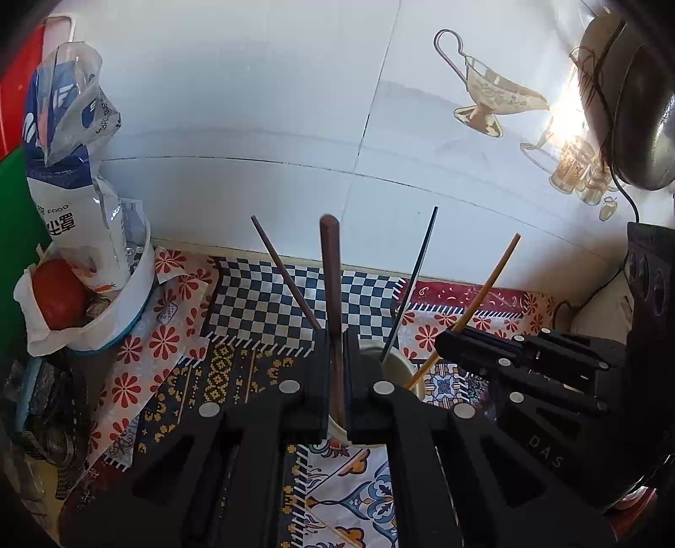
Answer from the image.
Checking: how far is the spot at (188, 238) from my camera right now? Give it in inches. About 11.7 in.
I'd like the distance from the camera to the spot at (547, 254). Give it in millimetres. It's 298 mm away.
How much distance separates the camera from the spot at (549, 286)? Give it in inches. It's roughly 14.1 in from the lens.
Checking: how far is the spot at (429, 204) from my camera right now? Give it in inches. Roughly 10.0 in from the viewpoint.
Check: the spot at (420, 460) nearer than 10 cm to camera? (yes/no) Yes.
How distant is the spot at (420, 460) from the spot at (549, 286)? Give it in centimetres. Approximately 48.1 cm.
